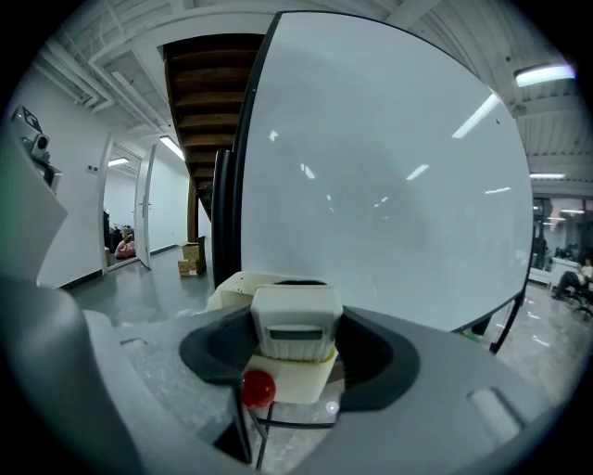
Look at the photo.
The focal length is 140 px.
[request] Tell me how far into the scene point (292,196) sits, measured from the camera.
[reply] Estimated at 17.0 cm.
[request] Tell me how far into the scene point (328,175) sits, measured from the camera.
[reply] Estimated at 16.6 cm.
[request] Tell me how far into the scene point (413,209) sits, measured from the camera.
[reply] Estimated at 16.3 cm.
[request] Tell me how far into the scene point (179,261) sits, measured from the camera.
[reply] Estimated at 153.6 cm.
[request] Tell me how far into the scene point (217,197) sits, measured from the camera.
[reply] Estimated at 16.4 cm.
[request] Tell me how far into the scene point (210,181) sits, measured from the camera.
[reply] Estimated at 205.5 cm.
